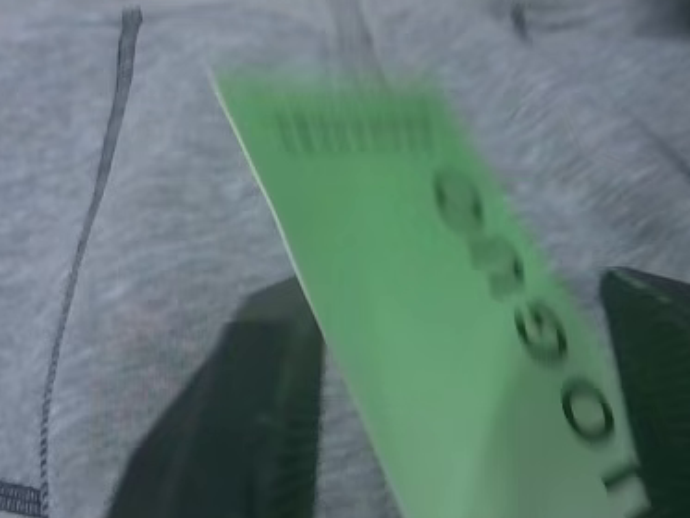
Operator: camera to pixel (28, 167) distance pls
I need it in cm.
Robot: 19.0 centimeters
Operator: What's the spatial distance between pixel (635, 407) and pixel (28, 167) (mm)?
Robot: 158 millimeters
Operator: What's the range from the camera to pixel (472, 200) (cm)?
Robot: 12.0 centimeters
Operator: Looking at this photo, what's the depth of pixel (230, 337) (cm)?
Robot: 7.8 centimeters
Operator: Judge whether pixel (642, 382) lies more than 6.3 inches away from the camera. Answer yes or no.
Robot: No
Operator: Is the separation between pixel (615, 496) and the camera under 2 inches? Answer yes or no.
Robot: No
